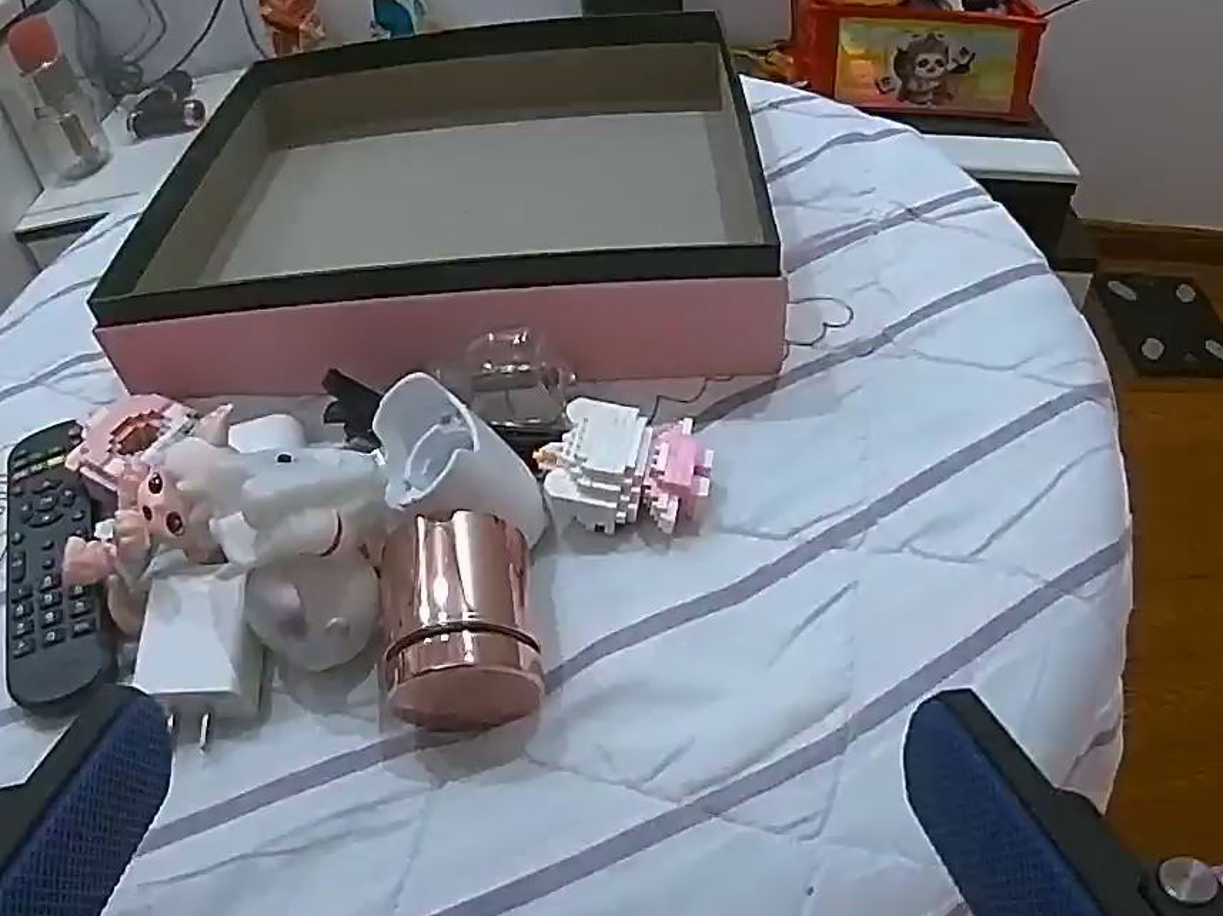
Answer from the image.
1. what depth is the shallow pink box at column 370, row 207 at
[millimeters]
Maybe 441 millimeters.
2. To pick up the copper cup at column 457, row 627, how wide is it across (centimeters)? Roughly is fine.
4 centimeters wide.
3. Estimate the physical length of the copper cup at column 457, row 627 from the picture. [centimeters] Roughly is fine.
I make the copper cup at column 457, row 627 about 6 centimeters.
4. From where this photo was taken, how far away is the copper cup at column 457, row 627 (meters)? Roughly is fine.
0.24 meters from the camera.
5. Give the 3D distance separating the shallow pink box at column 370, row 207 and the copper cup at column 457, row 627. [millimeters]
It comes to 276 millimeters.
